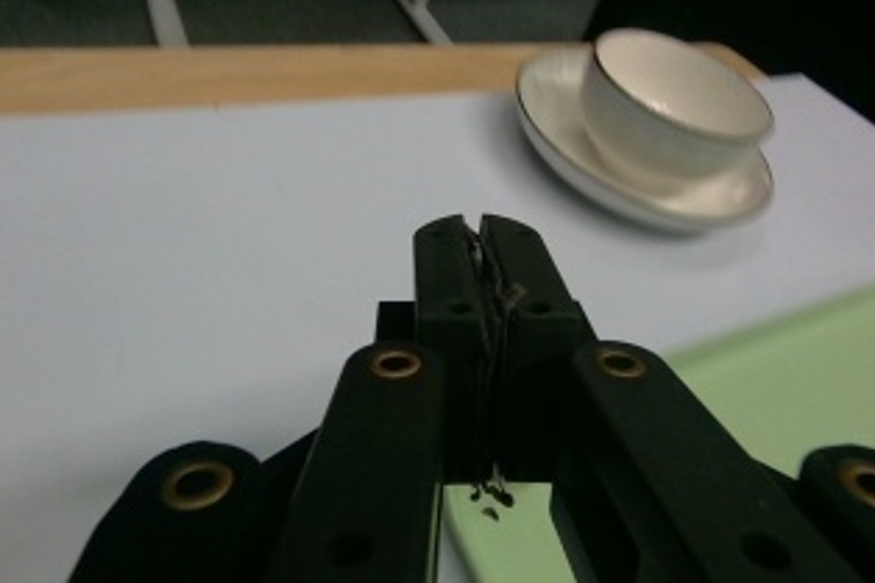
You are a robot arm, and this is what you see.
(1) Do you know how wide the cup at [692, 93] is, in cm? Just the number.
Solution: 10.2
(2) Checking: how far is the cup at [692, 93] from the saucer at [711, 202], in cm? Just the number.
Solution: 7.7
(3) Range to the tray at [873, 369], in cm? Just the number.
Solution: 33.8
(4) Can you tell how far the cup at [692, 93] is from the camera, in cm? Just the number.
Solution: 40.2
